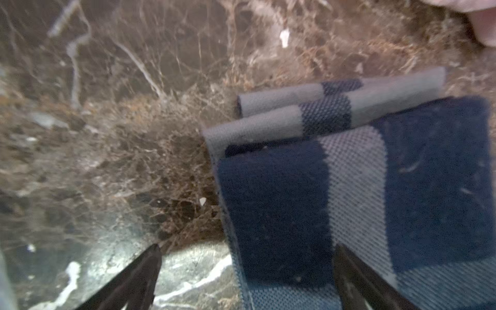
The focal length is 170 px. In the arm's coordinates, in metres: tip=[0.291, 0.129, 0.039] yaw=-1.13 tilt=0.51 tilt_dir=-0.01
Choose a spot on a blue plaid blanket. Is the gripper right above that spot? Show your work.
Blue plaid blanket: at (360, 172)
Spot straight below the gripper: (247, 254)
Gap right in the picture ~ 0.056 m
Gap up in the picture ~ 0.043 m
Picture right, in the arm's axes = (cos(yaw), sin(yaw)) = (cos(-1.13), sin(-1.13)) = (0.427, -0.904)
Picture up, in the arm's axes = (-sin(yaw), cos(yaw)) = (0.904, 0.427)
Move = gap right * picture right + gap up * picture up = 0.056 * (0.427, -0.904) + 0.043 * (0.904, 0.427) = (0.063, -0.032) m
Target = tip + move = (0.291, 0.129) + (0.063, -0.032) = (0.354, 0.097) m
Distance to move = sqrt(0.063**2 + (-0.032)**2) = 0.071 m
Lined up (within 0.02 m)? 0.071 >= 0.02, so no
